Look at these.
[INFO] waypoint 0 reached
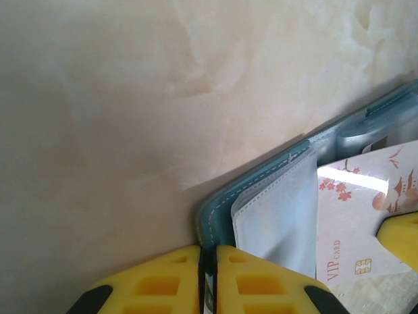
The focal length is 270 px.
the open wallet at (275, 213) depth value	3.9in.
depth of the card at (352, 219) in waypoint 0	5.1in.
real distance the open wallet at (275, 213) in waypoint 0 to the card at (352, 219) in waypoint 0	2.2in.
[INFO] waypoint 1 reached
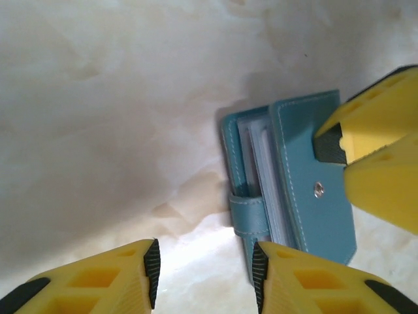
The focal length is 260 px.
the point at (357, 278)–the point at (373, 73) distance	7.2in.
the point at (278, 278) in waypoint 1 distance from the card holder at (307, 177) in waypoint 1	3.1in.
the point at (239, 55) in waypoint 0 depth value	3.1in.
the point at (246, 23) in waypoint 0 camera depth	3.0in.
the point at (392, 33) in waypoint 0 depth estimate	5.1in.
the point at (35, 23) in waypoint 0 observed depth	1.9in.
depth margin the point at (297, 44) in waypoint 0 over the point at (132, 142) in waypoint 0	1.0in.
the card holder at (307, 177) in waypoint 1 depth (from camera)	5.3in.
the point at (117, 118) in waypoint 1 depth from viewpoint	4.4in.
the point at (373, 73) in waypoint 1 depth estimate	7.6in.
